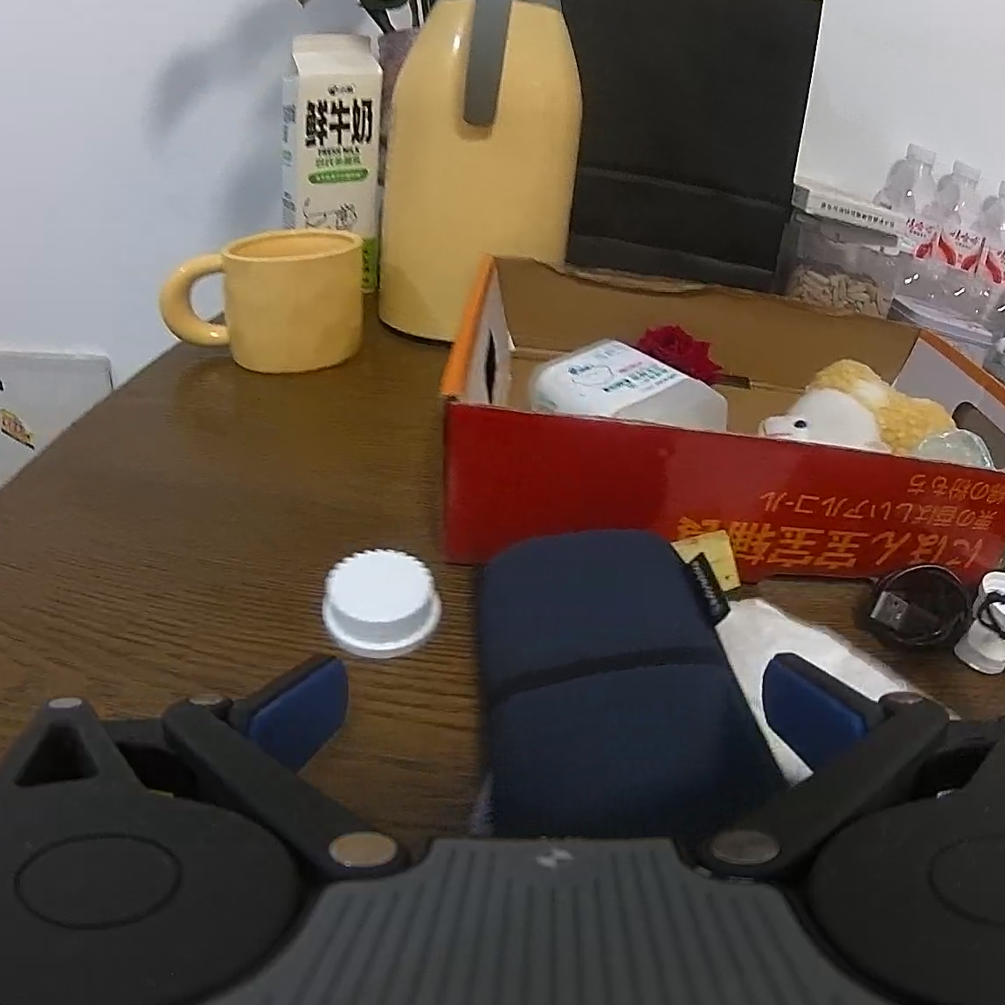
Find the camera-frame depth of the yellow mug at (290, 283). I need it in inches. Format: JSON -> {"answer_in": 14.0}
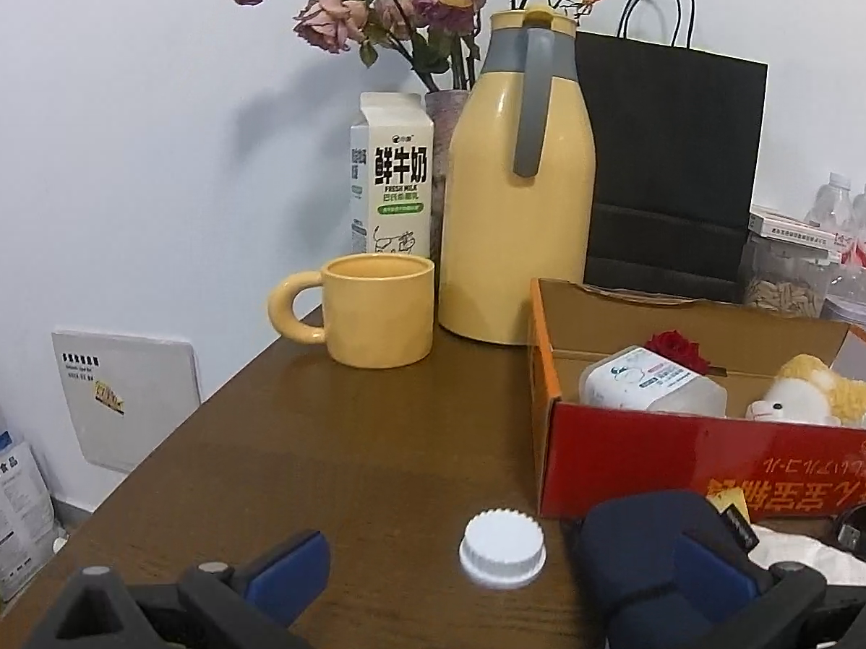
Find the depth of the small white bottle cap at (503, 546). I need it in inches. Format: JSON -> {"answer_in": 9.5}
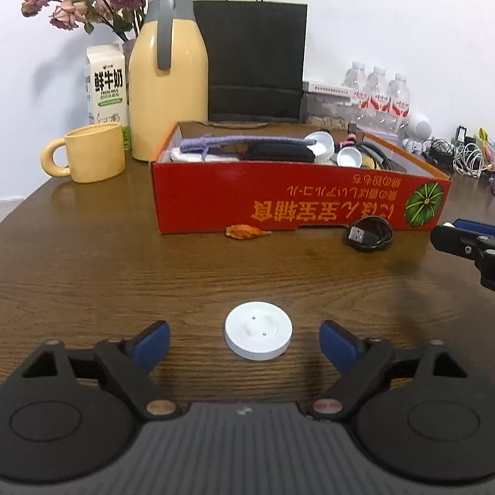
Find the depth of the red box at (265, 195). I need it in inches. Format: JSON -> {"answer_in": 9.7}
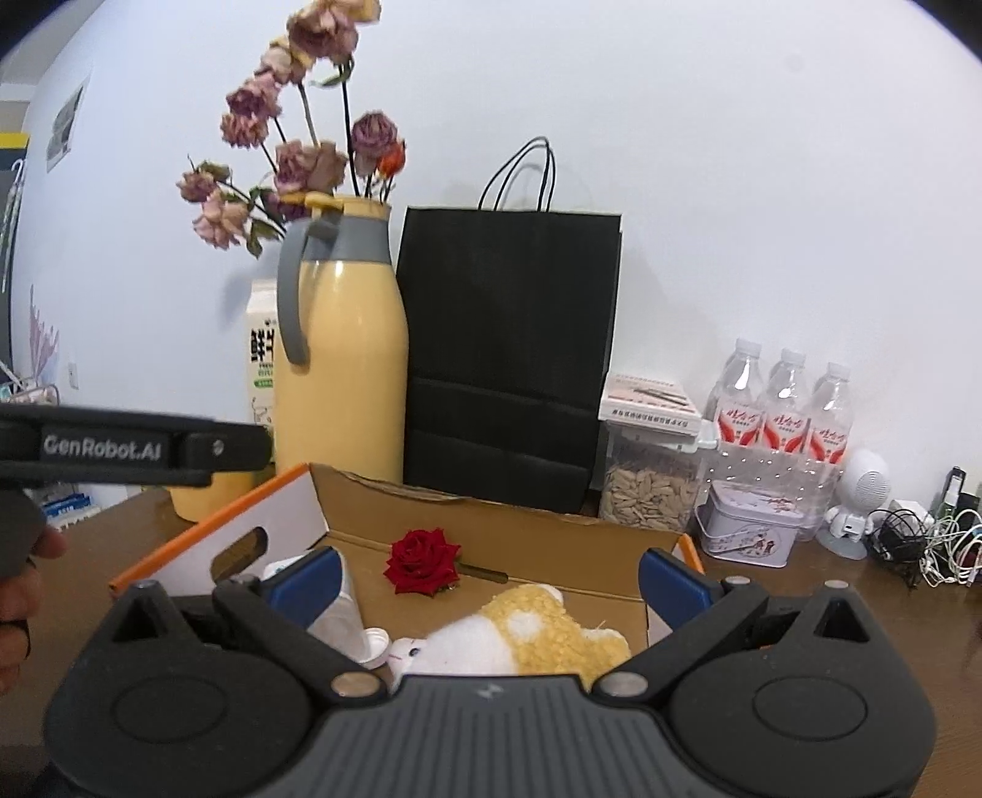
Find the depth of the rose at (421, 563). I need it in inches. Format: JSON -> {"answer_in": 13.3}
